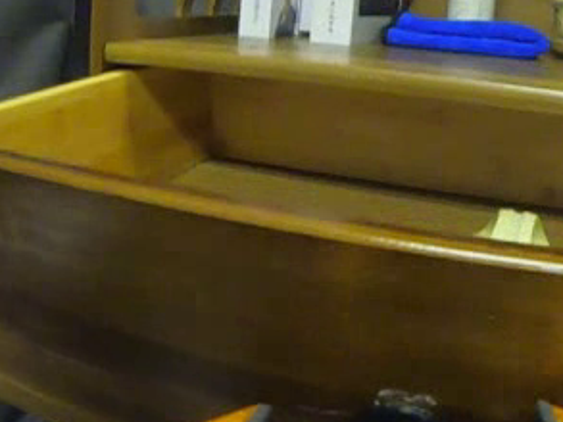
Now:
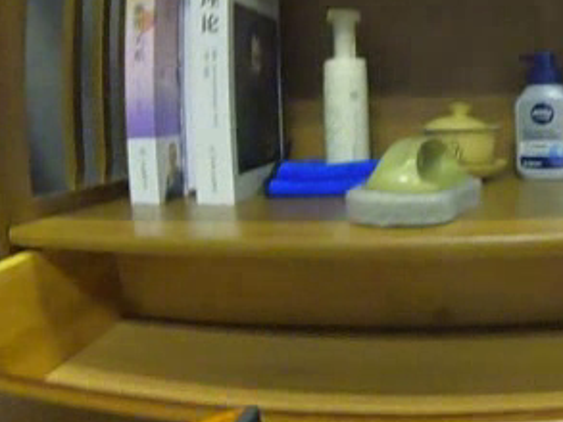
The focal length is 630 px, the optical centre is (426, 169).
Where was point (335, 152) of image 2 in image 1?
[459, 10]
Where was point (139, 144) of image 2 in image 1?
out of view
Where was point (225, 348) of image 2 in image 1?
[311, 196]
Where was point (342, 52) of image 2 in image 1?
out of view
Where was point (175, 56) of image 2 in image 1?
out of view
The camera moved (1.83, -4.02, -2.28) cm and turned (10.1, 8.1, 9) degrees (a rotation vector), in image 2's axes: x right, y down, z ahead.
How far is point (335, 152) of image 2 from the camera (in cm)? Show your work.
In image 1: (459, 10)
Lens distortion: too large to triangulate
Estimated depth ≈ 59.8 cm
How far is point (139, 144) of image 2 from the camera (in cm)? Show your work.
In image 1: out of view, so can't triangulate
Estimated depth ≈ 50.4 cm
